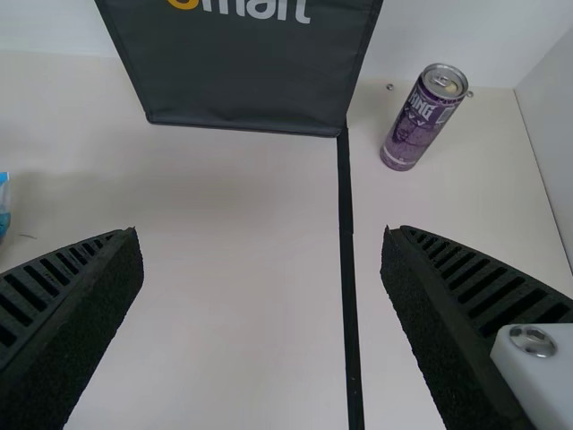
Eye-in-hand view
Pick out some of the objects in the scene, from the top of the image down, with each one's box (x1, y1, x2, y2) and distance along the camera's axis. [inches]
1. purple soda can: [381, 64, 468, 171]; 15.9 in
2. blue plastic package: [0, 172, 11, 243]; 17.1 in

